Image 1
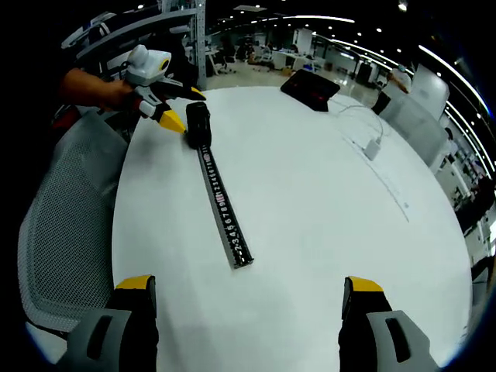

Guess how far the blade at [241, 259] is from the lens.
about 18.9 cm
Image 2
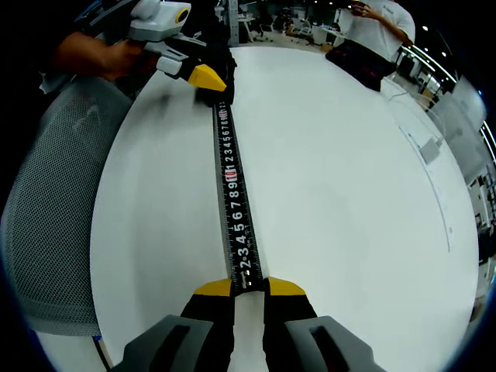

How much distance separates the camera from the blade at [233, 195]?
about 13.8 cm
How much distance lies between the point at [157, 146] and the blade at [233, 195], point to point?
about 13.7 cm
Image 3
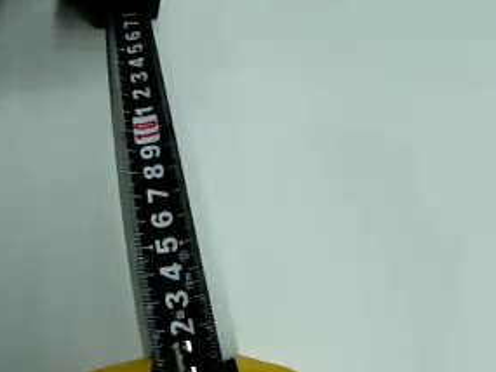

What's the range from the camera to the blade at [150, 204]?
about 12.7 cm
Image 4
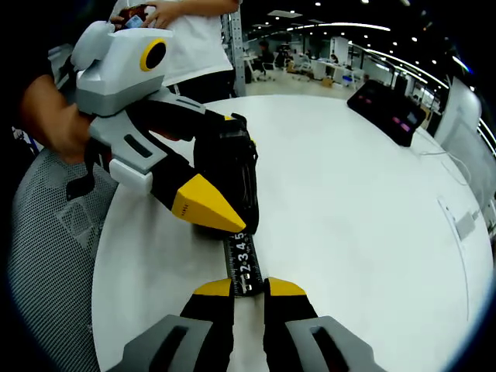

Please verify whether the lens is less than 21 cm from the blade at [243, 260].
yes
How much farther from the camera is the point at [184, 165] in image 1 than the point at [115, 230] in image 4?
12.4 cm
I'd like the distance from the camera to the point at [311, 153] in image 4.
about 23.6 cm
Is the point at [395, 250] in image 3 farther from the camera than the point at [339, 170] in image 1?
no
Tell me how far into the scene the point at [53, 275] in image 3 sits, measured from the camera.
about 13.2 cm
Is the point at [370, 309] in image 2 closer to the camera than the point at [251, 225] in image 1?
yes
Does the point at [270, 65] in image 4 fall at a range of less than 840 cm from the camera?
yes
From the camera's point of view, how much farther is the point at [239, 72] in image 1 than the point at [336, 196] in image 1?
about 276.1 cm
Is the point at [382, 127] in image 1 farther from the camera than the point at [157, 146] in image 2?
yes
